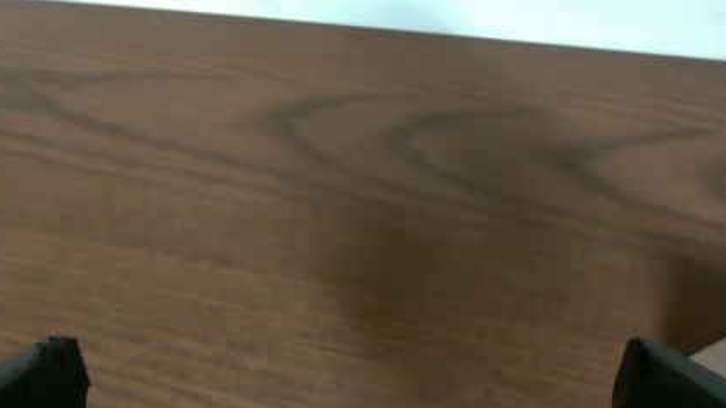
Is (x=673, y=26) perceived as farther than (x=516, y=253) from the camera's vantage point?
Yes

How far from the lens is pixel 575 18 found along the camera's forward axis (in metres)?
0.390

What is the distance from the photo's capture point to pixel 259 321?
0.326 meters

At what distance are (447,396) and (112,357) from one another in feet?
0.617

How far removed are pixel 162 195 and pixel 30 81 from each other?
16.2 centimetres

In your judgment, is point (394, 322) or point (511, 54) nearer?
point (394, 322)

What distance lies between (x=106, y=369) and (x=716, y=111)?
16.60 inches

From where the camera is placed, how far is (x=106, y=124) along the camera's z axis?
395 millimetres

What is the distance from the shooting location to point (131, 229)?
1.168 ft

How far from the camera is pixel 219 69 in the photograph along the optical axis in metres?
0.417

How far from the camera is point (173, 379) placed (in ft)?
1.022

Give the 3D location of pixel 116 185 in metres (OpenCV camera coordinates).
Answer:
(-0.167, -0.013, 0.372)

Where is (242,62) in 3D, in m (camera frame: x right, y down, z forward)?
(-0.092, -0.108, 0.418)

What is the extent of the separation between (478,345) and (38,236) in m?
0.282

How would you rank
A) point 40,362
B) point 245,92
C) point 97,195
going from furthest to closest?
point 245,92 → point 97,195 → point 40,362

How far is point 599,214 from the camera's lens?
350mm

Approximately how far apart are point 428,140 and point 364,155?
45mm

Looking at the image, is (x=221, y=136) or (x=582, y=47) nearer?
(x=221, y=136)

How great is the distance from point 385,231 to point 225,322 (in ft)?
0.360

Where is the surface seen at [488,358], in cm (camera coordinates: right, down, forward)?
(6.8, 8.4, 31.3)

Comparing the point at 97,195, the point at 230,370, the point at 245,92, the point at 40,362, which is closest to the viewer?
the point at 40,362

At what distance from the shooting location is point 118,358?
0.318 meters

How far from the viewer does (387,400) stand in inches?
11.97
